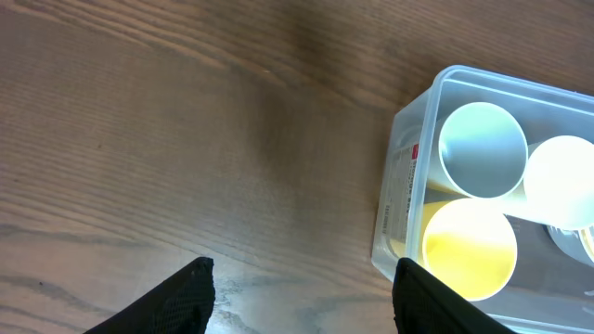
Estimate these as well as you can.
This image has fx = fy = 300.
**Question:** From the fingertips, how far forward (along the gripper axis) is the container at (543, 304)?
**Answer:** 154 mm

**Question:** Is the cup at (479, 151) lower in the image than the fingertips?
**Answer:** No

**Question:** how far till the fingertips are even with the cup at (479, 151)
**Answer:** 167 mm

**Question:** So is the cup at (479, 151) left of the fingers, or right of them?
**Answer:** Right

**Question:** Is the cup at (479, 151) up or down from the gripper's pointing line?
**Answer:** Down

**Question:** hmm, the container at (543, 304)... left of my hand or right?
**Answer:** Right

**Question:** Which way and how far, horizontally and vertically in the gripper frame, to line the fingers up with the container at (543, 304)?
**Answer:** 265 mm to the right / 203 mm down

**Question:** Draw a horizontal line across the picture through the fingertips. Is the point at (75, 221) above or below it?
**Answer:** Above

